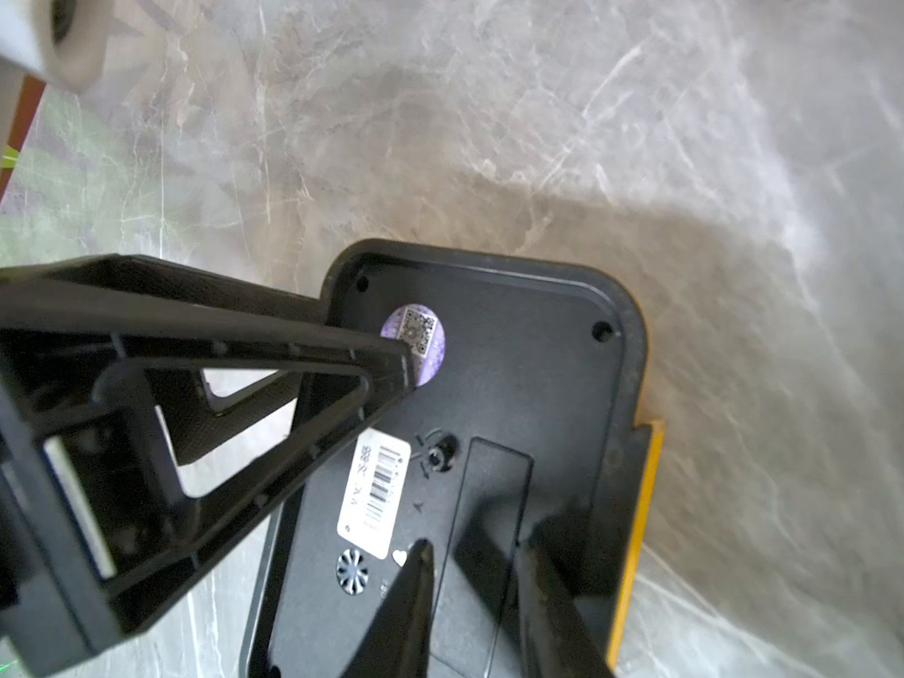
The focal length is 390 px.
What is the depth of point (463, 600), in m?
0.100
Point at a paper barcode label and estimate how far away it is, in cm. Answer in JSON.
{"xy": [379, 466], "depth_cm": 11.5}
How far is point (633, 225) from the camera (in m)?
0.128
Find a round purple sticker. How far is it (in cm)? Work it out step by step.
Location: (413, 325)
Edges: (397, 309), (438, 368)
Span in pixels = sqrt((438 - 397)^2 + (368 - 309)^2) = 72 px
Actual span: about 2.2 cm
Distance = focal length * actual span / span in pixels = 390 * 2.2 / 72 = 11.9 cm
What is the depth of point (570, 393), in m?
0.095
